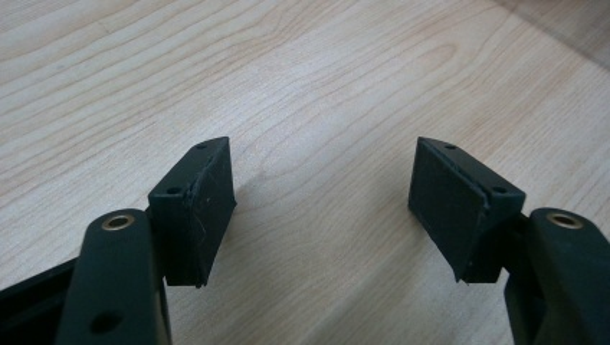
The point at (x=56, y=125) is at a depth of 117mm.
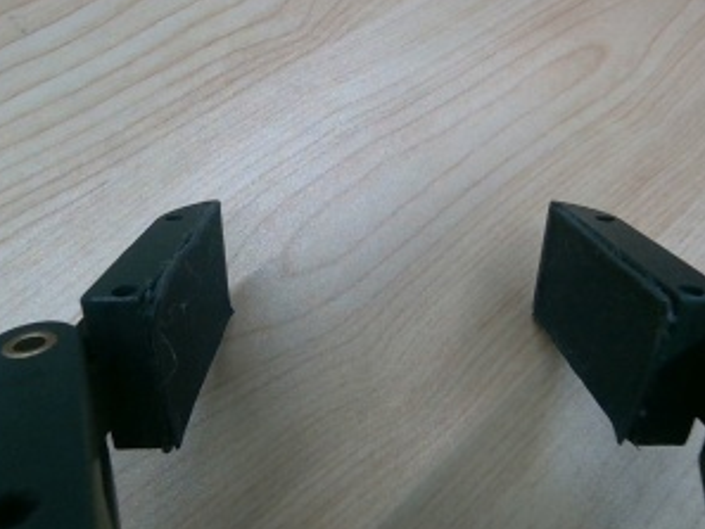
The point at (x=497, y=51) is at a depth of 136mm.
